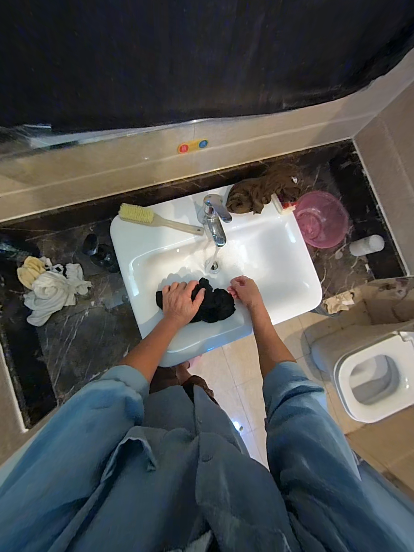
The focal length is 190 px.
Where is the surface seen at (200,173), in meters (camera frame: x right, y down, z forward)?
(-0.019, -0.306, 0.569)

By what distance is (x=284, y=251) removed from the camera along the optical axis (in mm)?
626

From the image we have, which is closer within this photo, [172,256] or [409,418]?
[172,256]

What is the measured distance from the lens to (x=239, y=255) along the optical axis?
66.8cm

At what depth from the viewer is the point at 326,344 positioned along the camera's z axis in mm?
1295

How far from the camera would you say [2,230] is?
1.554 feet

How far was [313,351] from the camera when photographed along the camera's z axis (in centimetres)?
131.1

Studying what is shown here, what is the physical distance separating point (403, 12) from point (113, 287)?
780 mm

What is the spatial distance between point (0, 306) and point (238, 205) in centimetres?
65.3

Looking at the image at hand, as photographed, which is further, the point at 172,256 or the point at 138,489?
the point at 172,256

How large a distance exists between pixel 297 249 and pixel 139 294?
49.8 centimetres

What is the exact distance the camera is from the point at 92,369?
1.814ft

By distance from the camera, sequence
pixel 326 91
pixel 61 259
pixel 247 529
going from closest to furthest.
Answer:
pixel 247 529 → pixel 326 91 → pixel 61 259

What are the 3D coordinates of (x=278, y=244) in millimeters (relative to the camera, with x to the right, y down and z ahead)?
(235, -103, 628)

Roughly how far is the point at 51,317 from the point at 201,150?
0.617m

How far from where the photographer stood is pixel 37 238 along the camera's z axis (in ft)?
1.821

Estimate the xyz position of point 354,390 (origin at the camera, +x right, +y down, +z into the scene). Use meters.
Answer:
(0.738, 0.572, 0.954)

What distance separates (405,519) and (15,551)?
162.5 centimetres

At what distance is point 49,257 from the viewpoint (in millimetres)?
575

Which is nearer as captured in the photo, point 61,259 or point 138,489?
point 138,489

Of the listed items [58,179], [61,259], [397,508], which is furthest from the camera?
[397,508]

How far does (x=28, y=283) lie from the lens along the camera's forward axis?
525 mm

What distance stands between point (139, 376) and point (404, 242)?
33.12 inches
